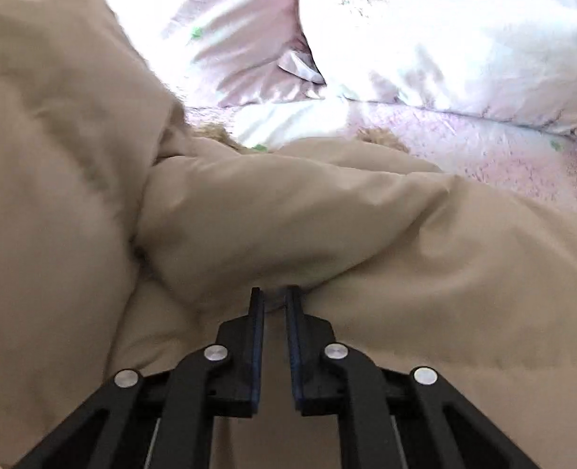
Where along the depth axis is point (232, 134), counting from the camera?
345 mm.
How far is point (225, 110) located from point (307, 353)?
377 mm
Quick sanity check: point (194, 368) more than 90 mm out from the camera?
no
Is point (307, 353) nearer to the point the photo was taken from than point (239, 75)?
yes
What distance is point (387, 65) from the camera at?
Roughly 270 mm.
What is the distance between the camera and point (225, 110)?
The depth is 377 mm.
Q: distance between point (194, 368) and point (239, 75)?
Around 356 mm.
